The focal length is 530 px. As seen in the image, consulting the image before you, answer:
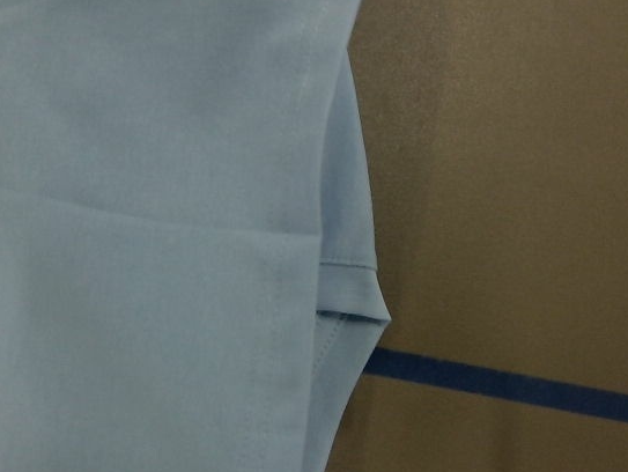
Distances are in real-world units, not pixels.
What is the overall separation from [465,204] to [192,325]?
0.108 metres

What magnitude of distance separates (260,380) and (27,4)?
15.9 cm

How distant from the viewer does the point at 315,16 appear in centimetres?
20.0

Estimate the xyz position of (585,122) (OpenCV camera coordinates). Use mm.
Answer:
(104, -44, 208)

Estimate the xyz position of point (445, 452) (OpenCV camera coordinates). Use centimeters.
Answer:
(4.6, 7.6, 19.0)

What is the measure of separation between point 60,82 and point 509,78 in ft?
0.545

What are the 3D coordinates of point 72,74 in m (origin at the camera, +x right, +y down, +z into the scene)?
(-0.086, -0.058, 0.187)

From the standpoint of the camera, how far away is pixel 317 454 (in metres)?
0.185

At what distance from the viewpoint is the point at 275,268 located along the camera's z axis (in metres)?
0.188

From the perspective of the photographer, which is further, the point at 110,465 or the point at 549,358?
the point at 549,358

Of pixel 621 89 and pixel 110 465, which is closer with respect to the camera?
pixel 110 465

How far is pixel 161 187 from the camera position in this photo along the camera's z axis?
0.611 feet

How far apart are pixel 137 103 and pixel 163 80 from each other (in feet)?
0.042

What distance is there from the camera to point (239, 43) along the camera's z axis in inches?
7.69

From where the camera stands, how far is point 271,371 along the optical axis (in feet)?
0.605

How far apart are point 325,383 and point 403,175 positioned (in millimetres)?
80

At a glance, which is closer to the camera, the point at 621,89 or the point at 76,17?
the point at 76,17

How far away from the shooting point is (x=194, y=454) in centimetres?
17.9

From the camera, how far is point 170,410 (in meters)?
0.179

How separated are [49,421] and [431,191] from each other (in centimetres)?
15.4

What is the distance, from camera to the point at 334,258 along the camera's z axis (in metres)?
0.191
